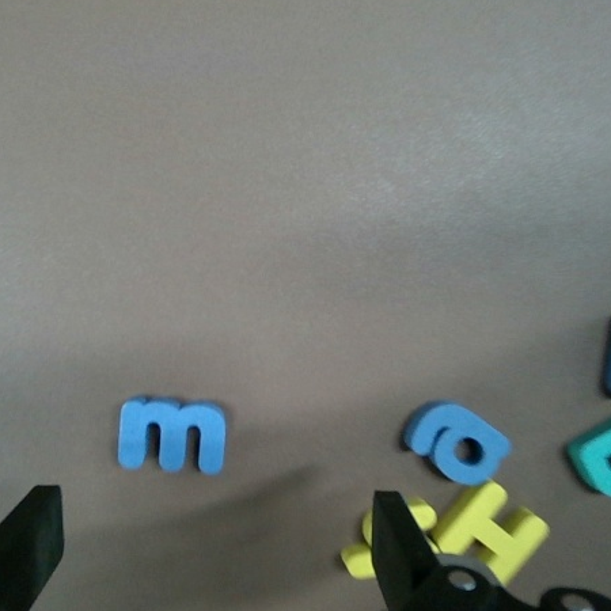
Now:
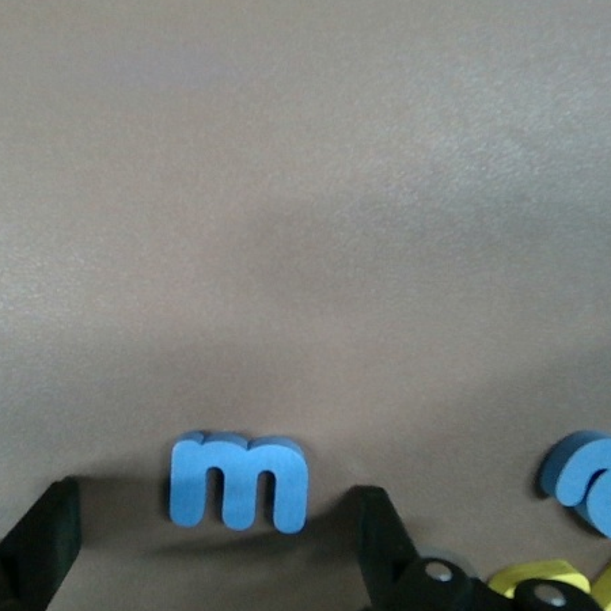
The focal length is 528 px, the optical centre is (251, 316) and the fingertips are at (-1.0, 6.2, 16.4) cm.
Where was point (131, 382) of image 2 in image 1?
[90, 357]
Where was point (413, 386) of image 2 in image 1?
[309, 364]
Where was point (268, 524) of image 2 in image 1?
[194, 467]
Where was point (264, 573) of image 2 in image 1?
[191, 506]
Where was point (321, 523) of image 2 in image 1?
[235, 467]
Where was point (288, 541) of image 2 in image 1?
[209, 480]
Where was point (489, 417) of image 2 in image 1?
[367, 389]
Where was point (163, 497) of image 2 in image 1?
[113, 445]
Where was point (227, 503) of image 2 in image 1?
[162, 451]
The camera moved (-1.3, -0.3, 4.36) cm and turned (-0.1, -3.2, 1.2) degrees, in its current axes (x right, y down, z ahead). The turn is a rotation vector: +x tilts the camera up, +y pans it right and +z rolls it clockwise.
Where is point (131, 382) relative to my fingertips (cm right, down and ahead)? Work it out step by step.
Match in image 1: (90, 357)
Lens distortion: small
Corrected for the turn = (90, 357) rotated by (0.1, 3.2, -1.2) degrees = (123, 358)
Parallax in y = 358 - 382 = -24 px
Pixels from centre = 358 - 316 = 42 px
Depth = (focal length * move down - pixels from centre * move ahead) / parallax = (528 * (-0.3) - 42 * 4.36) / (-24) = (-158.4 - 183.12) / (-24) = -341.52 / (-24) = 14.2 cm
Right of the camera = (x - centre x) * depth / focal length = (131 - 251) * 14.2 / 528 = -3.2 cm
Down from the camera = (y - centre y) * depth / focal length = (382 - 316) * 14.2 / 528 = 1.8 cm
Offset = (right, down, depth) - fingertips = (-3.2, 1.8, 14.2) - (-1.0, 6.2, 16.4) = (-2.2, -4.4, -2.2) cm
Between the fingers? no
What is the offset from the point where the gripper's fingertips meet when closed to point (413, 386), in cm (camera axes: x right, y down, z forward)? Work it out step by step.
Match in image 1: (309, 364)
Lens distortion: small
Corrected for the turn = (309, 364) rotated by (0.1, 3.2, -1.2) degrees = (340, 362)
Parallax in x = 340 - 413 = -73 px
Pixels from centre = 340 - 251 = 89 px
Depth = (focal length * move right - pixels from centre * move ahead) / parallax = (528 * (-1.3) - 89 * 4.36) / (-73) = (-686.4 - 388.04) / (-73) = -1074.44 / (-73) = 14.7 cm
Right of the camera = (x - centre x) * depth / focal length = (413 - 251) * 14.7 / 528 = 4.5 cm
Down from the camera = (y - centre y) * depth / focal length = (386 - 316) * 14.7 / 528 = 1.9 cm
Offset = (right, down, depth) - fingertips = (4.5, 1.9, 14.7) - (-1.0, 6.2, 16.4) = (5.5, -4.3, -1.7) cm
Between the fingers? no
